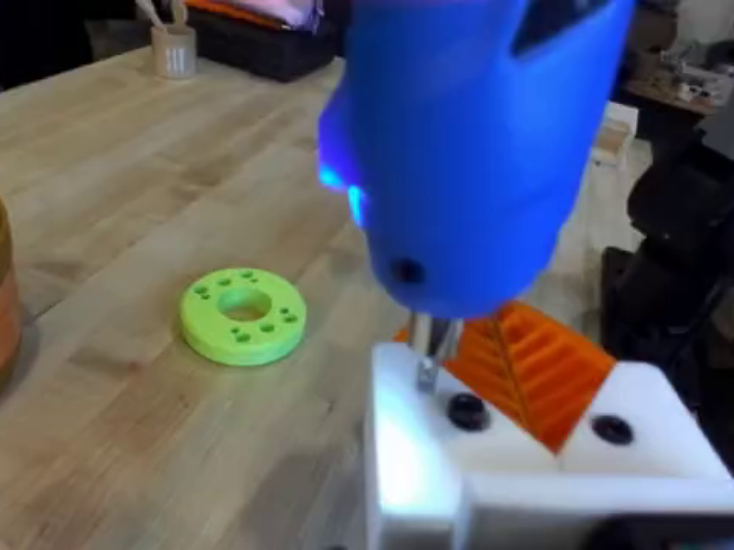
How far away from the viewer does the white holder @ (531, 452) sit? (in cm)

11.5 centimeters

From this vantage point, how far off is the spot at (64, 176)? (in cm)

52.2 centimeters

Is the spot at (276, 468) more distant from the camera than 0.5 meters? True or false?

false

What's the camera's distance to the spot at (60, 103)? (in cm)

64.3 centimeters

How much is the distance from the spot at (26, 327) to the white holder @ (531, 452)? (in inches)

14.2 inches

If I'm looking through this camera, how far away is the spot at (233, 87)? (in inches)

30.4 inches

